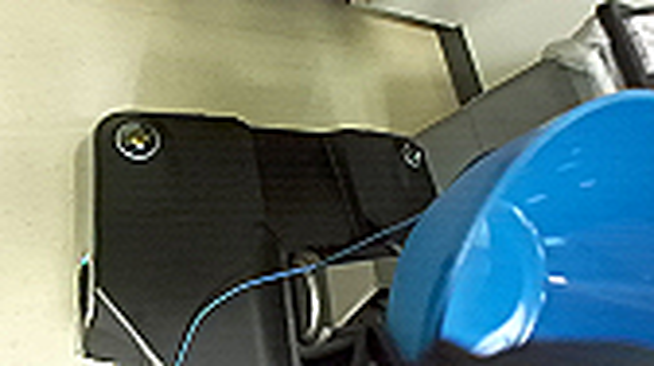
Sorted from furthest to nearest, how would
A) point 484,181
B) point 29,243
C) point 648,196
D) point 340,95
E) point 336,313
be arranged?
point 340,95
point 29,243
point 336,313
point 648,196
point 484,181

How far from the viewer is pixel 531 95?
73.4 cm

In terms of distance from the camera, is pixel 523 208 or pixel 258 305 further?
pixel 258 305

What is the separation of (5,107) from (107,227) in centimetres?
47.7

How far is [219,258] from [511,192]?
1.310 ft

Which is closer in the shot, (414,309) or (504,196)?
(414,309)

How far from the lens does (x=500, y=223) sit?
0.173 metres

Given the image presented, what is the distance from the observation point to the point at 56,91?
28.98 inches

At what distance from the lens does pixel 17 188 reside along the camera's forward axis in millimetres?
649

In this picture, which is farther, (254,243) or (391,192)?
(391,192)

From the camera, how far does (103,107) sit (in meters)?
0.772

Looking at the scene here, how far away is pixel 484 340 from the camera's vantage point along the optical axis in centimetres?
16.7

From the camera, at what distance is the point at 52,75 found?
2.432ft

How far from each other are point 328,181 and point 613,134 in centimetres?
54.9

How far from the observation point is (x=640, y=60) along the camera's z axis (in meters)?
0.607

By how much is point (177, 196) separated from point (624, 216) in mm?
472

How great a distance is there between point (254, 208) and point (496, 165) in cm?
44.2

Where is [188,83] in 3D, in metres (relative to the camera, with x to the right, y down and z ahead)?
(-0.345, -0.249, 0.883)

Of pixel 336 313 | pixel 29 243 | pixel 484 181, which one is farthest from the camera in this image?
pixel 29 243

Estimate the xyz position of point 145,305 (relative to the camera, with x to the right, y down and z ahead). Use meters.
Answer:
(-0.215, 0.146, 0.420)

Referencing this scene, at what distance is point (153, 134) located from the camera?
0.495 meters

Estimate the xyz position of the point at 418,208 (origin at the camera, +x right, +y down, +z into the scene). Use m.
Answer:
(0.191, 0.053, 0.736)

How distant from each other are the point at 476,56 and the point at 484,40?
62 mm
